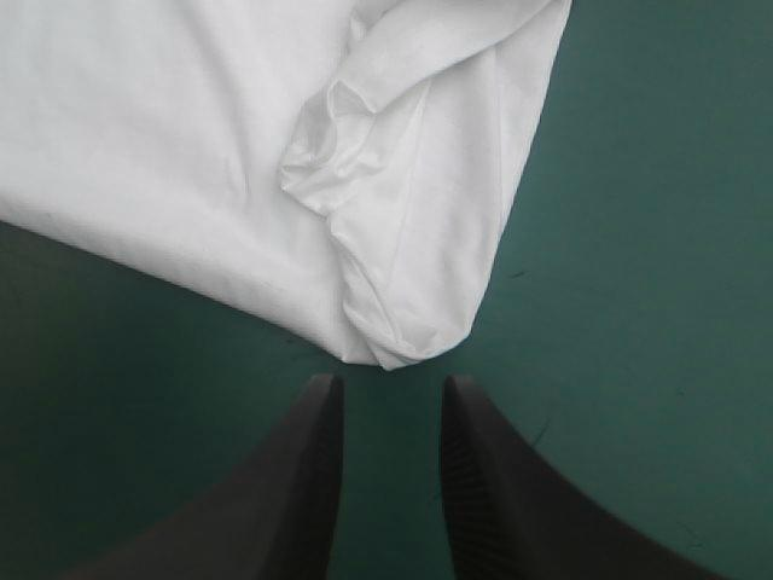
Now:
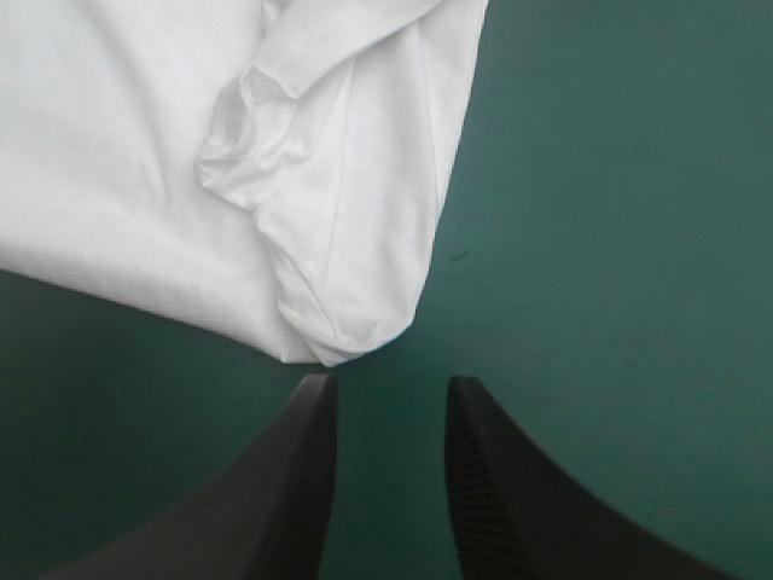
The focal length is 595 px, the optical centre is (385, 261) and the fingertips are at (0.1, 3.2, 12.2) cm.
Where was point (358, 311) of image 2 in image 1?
[418, 319]
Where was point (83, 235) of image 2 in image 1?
[169, 226]
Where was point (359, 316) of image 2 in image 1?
[419, 324]
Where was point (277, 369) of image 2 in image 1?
[335, 367]
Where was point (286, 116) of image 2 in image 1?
[364, 129]
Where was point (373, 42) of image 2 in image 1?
[451, 64]
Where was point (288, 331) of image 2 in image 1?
[351, 333]
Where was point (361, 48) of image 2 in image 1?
[440, 69]
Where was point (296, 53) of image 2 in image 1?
[379, 71]
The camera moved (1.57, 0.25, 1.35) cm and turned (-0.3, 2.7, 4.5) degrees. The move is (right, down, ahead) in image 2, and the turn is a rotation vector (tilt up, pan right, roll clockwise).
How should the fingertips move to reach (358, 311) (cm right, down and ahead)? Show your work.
Same point in image 1: (418, 319)
Lens distortion: small
With the camera's turn undone = (418, 319) rotated by (0.3, -2.7, -4.5) degrees = (394, 314)
Disparity in x = 394 − 358 = 36 px
Pixels from centre = 394 − 385 = 9 px
Depth = (focal length × move right − pixels from centre × move ahead) ÷ disparity = (595 × 1.57 − 9 × 1.35) ÷ 36 = (934.15 − 12.15) ÷ 36 = 922 ÷ 36 = 25.6 cm
Right of the camera = (x − centre x) × depth ÷ focal length = (358 − 385) × 25.6 ÷ 595 = -1.2 cm
Down from the camera = (y − centre y) × depth ÷ focal length = (311 − 261) × 25.6 ÷ 595 = 2.2 cm
Offset = (right, down, depth) − fingertips = (-1.2, 2.2, 25.6) − (0.1, 3.2, 12.2) = (-1.3, -1.0, 13.4) cm
Would closing now pinch that exact spot? no
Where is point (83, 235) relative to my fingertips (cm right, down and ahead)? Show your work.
Same point in image 1: (169, 226)
Lens distortion: small
With the camera's turn undone = (169, 226) rotated by (0.3, -2.7, -4.5) degrees = (134, 241)
Disparity in x = 134 − 83 = 51 px
Pixels from centre = 134 − 385 = -251 px
Depth = (focal length × move right − pixels from centre × move ahead) ÷ disparity = (595 × 1.57 − (-251) × 1.35) ÷ 51 = (934.15 − (-338.85)) ÷ 51 = 1273 ÷ 51 = 25.0 cm
Right of the camera = (x − centre x) × depth ÷ focal length = (83 − 385) × 25.0 ÷ 595 = -12.7 cm
Down from the camera = (y − centre y) × depth ÷ focal length = (235 − 261) × 25.0 ÷ 595 = -1.1 cm
Offset = (right, down, depth) − fingertips = (-12.7, -1.1, 25.0) − (0.1, 3.2, 12.2) = (-12.8, -4.3, 12.8) cm
Would closing now pinch that exact spot? no
